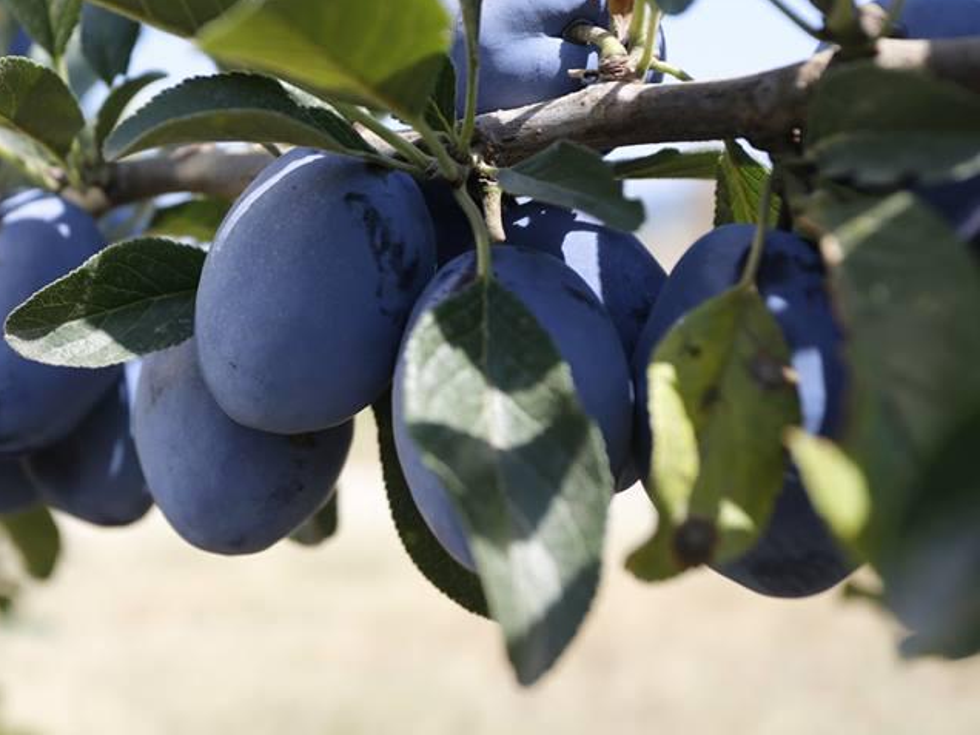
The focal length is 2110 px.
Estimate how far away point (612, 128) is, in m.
0.30
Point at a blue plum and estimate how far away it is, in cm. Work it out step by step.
Pixel: (818, 392)
Opposite edges: (738, 225), (803, 595)
Size in pixels = √((803 − 738)² + (595 − 225)²) = 376 px
Real size ≈ 5.0 cm
Distance from the camera = focal length × real size / size in pixels = 2110 × 5.0 / 376 = 28.1 cm
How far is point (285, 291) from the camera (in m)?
0.30
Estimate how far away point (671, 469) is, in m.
0.27
